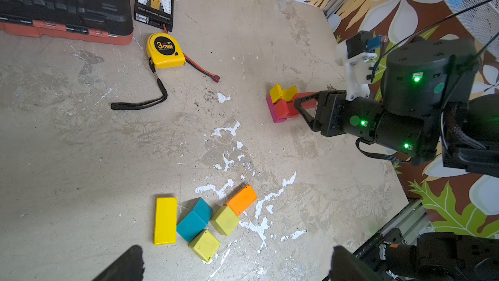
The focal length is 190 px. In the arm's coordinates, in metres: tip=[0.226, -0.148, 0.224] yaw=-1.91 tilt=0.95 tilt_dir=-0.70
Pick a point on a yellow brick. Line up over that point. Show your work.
Yellow brick: pixel (167, 204)
Spot straight below the gripper: (170, 244)
Offset right in the image ≈ -0.011 m
Offset up in the image ≈ 0.049 m
Image right, in the arm's axes = (cos(yaw), sin(yaw)) = (cos(-1.91), sin(-1.91)) = (-0.333, -0.943)
Image up, in the arm's axes = (-sin(yaw), cos(yaw)) = (0.943, -0.333)
Move = offset right * image right + offset up * image up = -0.011 * (-0.333, -0.943) + 0.049 * (0.943, -0.333) = (0.050, -0.006) m
Goal = tip + move = (0.226, -0.148) + (0.050, -0.006) = (0.276, -0.154) m
Length of the move = sqrt(0.050^2 + (-0.006)^2) = 0.050 m
Lined up before the move (within 0.02 m)? 0.050 >= 0.02, so no
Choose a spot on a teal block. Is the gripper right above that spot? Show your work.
Teal block: pixel (193, 223)
Spot straight below the gripper: (170, 244)
Offset right in the image ≈ 0.027 m
Offset up in the image ≈ 0.025 m
Image right, in the arm's axes = (cos(yaw), sin(yaw)) = (cos(-1.91), sin(-1.91)) = (-0.333, -0.943)
Image up, in the arm's axes = (-sin(yaw), cos(yaw)) = (0.943, -0.333)
Move = offset right * image right + offset up * image up = 0.027 * (-0.333, -0.943) + 0.025 * (0.943, -0.333) = (0.015, -0.034) m
Goal = tip + move = (0.226, -0.148) + (0.015, -0.034) = (0.241, -0.182) m
Length of the move = sqrt(0.015^2 + (-0.034)^2) = 0.037 m
Lined up (within 0.02 m)? 0.037 >= 0.02, so no
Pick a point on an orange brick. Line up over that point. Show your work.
Orange brick: pixel (244, 198)
Spot straight below the gripper: (170, 244)
Offset right in the image ≈ 0.114 m
Offset up in the image ≈ 0.065 m
Image right, in the arm's axes = (cos(yaw), sin(yaw)) = (cos(-1.91), sin(-1.91)) = (-0.333, -0.943)
Image up, in the arm's axes = (-sin(yaw), cos(yaw)) = (0.943, -0.333)
Move = offset right * image right + offset up * image up = 0.114 * (-0.333, -0.943) + 0.065 * (0.943, -0.333) = (0.023, -0.129) m
Goal = tip + move = (0.226, -0.148) + (0.023, -0.129) = (0.249, -0.277) m
Length of the move = sqrt(0.023^2 + (-0.129)^2) = 0.131 m
Lined up before the move (within 0.02 m)? 0.131 >= 0.02, so no
